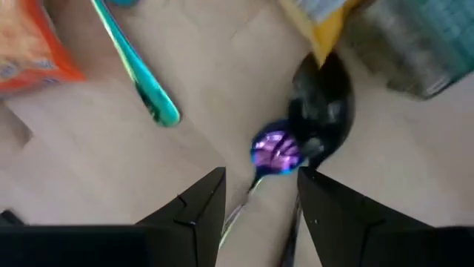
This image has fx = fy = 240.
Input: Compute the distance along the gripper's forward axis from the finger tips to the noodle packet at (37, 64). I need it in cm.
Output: 3.0 centimeters
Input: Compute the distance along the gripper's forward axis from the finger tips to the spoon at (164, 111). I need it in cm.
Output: 4.2 centimeters
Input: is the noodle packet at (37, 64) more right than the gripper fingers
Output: No
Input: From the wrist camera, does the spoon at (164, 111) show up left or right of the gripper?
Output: Left
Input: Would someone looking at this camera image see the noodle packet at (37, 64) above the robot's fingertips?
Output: Yes
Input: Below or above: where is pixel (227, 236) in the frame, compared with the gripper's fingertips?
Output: Below
